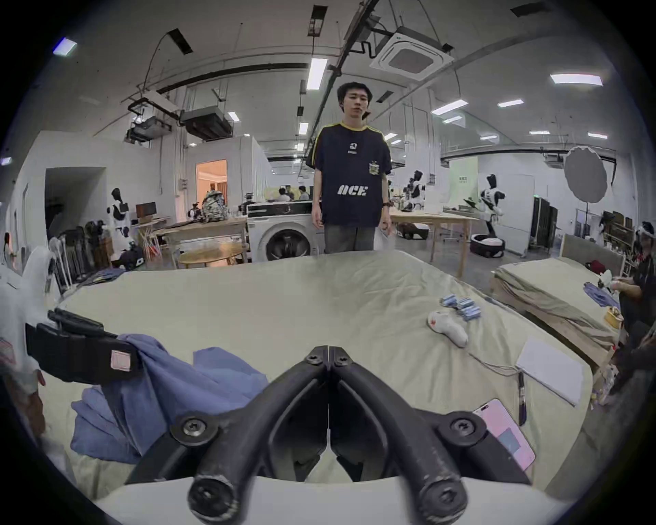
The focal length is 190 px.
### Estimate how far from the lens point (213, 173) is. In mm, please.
~5428 mm.

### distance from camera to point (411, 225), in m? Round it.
~3.96 m.

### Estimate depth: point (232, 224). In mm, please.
~1362 mm.

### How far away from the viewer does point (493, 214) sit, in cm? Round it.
~265 cm.

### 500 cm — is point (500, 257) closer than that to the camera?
Yes.

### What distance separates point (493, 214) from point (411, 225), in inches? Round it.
~71 in.

